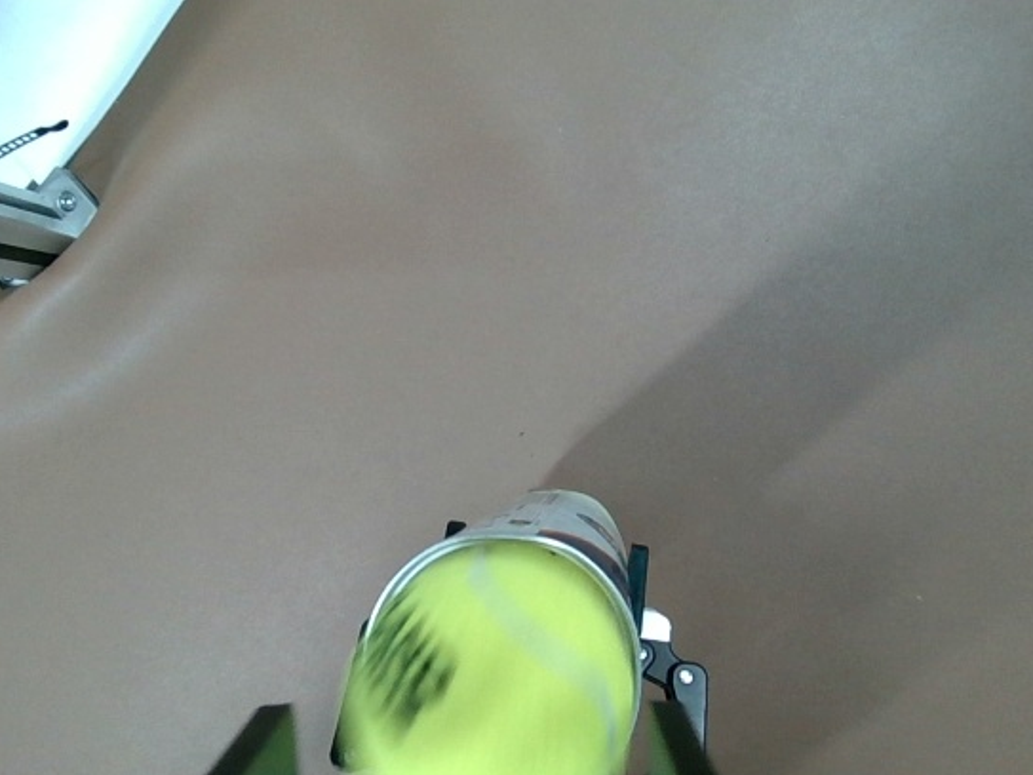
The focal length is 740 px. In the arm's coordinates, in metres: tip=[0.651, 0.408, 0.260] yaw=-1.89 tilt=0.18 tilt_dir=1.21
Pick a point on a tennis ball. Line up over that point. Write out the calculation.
Tennis ball: pixel (491, 697)
Going straight down, the gripper lands at: (471, 726)
Offset right in the picture ≈ 0.007 m
Offset up in the picture ≈ 0.011 m
Picture right, in the arm's axes = (cos(yaw), sin(yaw)) = (cos(-1.89), sin(-1.89)) = (-0.314, -0.949)
Picture up, in the arm's axes = (-sin(yaw), cos(yaw)) = (0.949, -0.314)
Move = offset right × picture right + offset up × picture up = 0.007 × (-0.314, -0.949) + 0.011 × (0.949, -0.314) = (0.008, -0.010) m
Target = tip + move = (0.651, 0.408) + (0.008, -0.010) = (0.659, 0.398) m
Length of the move = √(0.008² + (-0.010)²) = 0.013 m
Lined up already (within 0.02 m)? 0.013 < 0.02, so yes
